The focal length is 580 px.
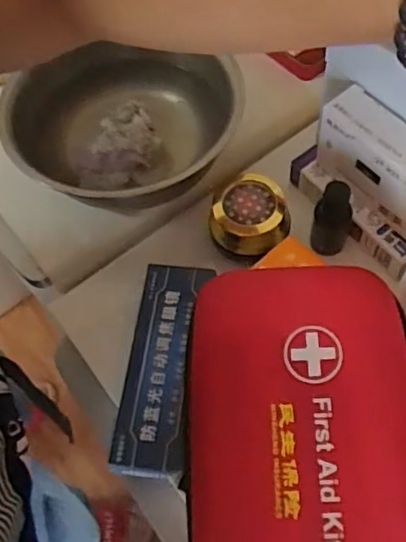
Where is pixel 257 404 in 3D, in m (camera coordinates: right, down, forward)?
(0.032, 0.076, 0.338)

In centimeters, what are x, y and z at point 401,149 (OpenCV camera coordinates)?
(14.5, -8.9, 41.6)

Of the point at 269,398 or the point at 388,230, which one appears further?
the point at 388,230

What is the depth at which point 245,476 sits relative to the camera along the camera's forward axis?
0.330 metres

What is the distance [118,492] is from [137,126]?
1024 mm

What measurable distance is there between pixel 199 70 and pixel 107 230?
0.179 m

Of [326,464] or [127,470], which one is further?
[127,470]

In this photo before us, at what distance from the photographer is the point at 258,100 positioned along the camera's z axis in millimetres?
600

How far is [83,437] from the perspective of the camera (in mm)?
1325

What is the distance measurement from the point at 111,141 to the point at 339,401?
12.10 inches

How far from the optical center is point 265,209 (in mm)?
461

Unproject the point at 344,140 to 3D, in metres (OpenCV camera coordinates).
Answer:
(0.111, -0.102, 0.446)

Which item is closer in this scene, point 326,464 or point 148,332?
point 326,464

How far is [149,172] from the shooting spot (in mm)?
516

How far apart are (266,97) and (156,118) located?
130 mm

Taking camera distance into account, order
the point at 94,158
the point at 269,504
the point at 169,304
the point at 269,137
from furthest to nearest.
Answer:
1. the point at 269,137
2. the point at 94,158
3. the point at 169,304
4. the point at 269,504

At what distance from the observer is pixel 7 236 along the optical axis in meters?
0.553

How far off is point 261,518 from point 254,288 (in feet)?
0.422

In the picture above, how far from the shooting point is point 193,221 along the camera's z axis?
525 mm

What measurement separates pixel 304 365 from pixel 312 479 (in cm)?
6.2

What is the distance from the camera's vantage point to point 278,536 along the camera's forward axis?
1.014 feet

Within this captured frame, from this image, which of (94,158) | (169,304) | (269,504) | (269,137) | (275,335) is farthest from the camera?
(269,137)

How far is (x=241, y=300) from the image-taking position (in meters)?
0.362
